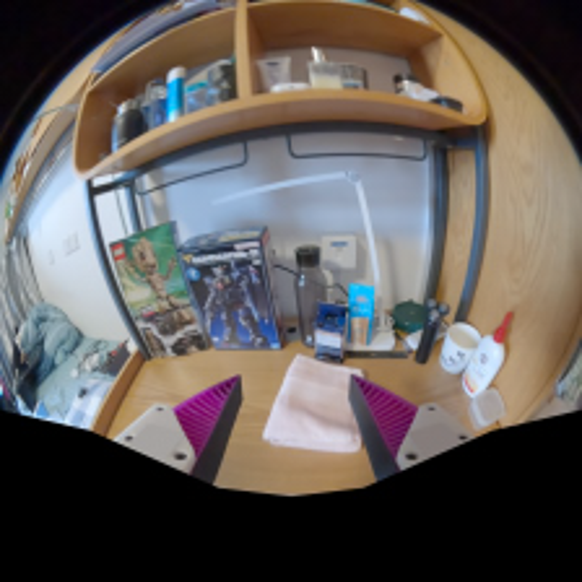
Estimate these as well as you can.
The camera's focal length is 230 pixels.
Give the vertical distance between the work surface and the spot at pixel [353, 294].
approx. 16.6 cm
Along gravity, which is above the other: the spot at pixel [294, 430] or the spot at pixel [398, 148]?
the spot at pixel [398, 148]
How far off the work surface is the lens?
approx. 41.8 cm
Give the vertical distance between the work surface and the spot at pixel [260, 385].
approx. 0.0 cm
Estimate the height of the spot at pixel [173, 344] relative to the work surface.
approx. 4.4 cm
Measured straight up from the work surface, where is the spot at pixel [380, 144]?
approx. 49.4 cm
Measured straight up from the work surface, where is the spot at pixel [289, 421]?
approx. 5.7 cm
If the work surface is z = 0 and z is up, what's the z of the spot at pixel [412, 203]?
approx. 33.0 cm
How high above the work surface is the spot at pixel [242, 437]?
approx. 0.0 cm
